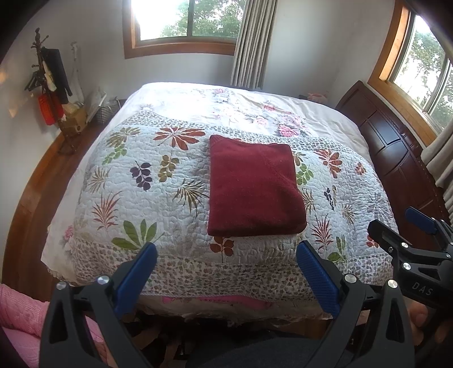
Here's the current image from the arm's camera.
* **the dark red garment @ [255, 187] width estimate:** 22.0 cm
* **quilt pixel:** [141, 181]
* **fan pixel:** Not found
